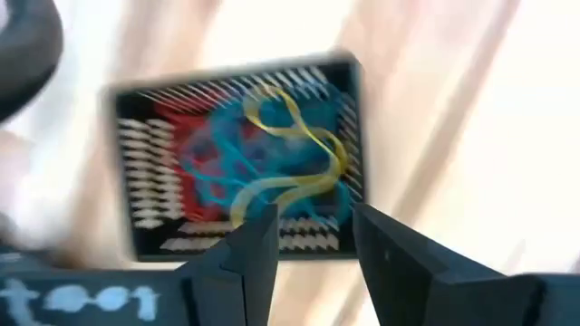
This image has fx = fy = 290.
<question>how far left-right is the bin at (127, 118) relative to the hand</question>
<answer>Around 11.7 cm to the left.</answer>
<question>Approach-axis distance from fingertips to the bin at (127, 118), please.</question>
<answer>Around 9.1 cm forward.</answer>
